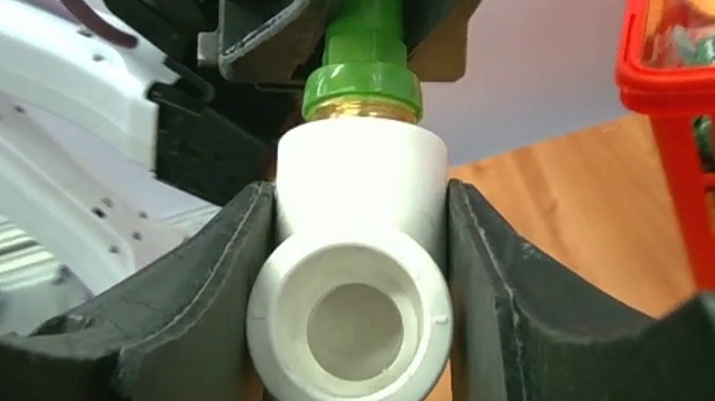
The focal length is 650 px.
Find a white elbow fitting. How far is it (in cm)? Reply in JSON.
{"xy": [349, 327], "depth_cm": 11.5}
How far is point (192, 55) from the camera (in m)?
0.303
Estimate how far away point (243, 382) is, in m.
0.104
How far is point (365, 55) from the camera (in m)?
0.141
